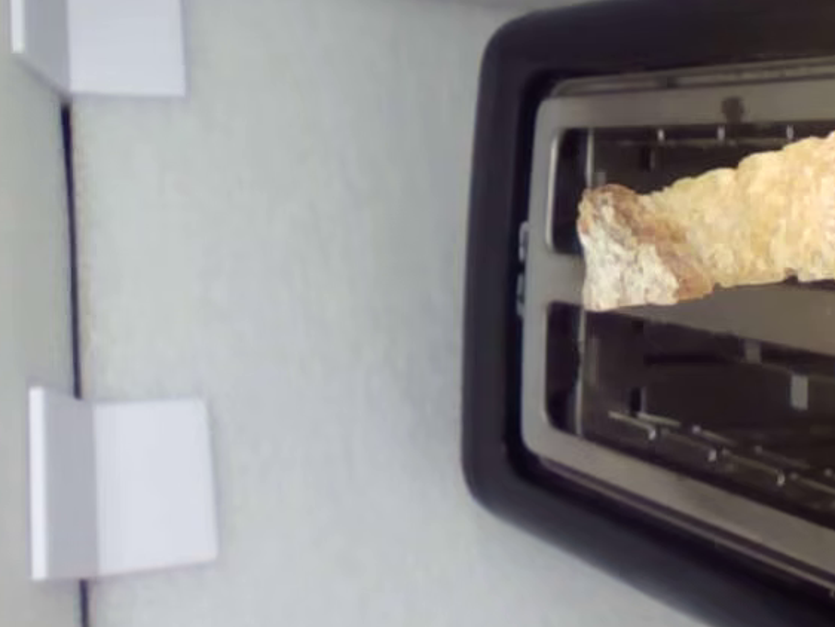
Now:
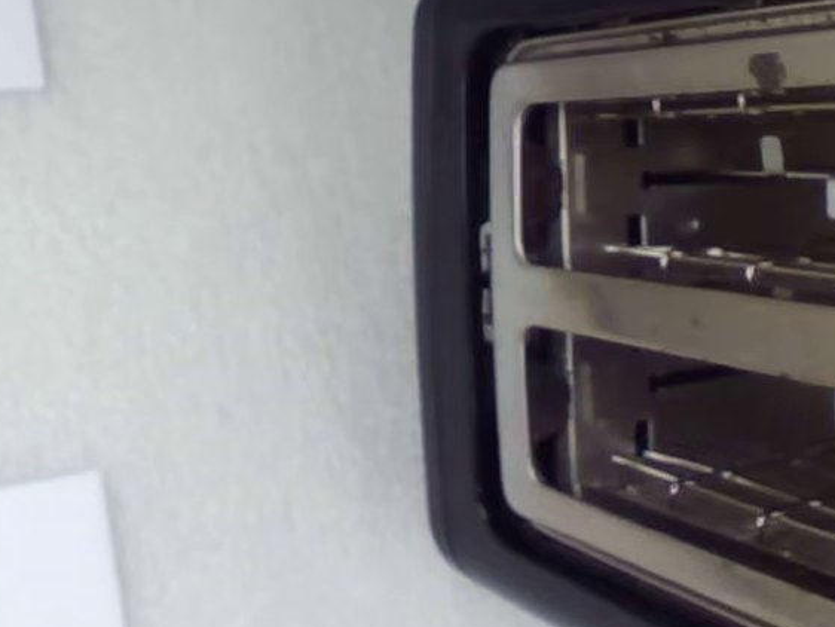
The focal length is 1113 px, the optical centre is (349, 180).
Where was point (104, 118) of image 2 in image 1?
[228, 122]
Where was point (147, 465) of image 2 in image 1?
[245, 396]
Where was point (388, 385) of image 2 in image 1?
[439, 357]
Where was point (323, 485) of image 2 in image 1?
[380, 429]
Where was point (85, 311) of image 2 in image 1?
[204, 272]
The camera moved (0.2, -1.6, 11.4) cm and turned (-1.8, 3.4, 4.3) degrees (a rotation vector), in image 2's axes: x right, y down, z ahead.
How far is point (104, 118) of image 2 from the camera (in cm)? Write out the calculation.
Match in image 1: (228, 122)
Lens distortion: small
Without the rotation = (228, 122) rotated by (1.8, -3.4, -4.3) degrees = (155, 98)
Disparity in x = 155 − 104 = 51 px
Pixels from centre = 155 − 349 = -194 px
Depth = (focal length × move right − pixels from centre × move ahead) ÷ disparity = (1113 × 0.2 − (-194) × 11.4) ÷ 51 = (222.6 − (-2211.6)) ÷ 51 = 2434.2 ÷ 51 = 47.7 cm
